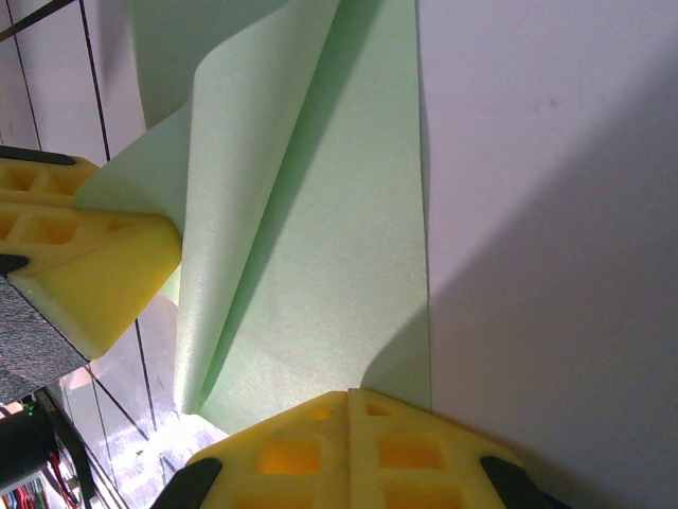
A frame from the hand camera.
### quick q: the point at (304, 408) under 10 centimeters from the cam?
A. Yes
B. No
A

### quick q: the point at (486, 225) under 10 centimeters from the cam?
A. Yes
B. No
A

### quick q: the point at (213, 218) under 20 centimeters from the cam?
A. No
B. Yes
B

### quick q: the point at (366, 168) under 5 centimeters from the cam?
A. No
B. Yes
A

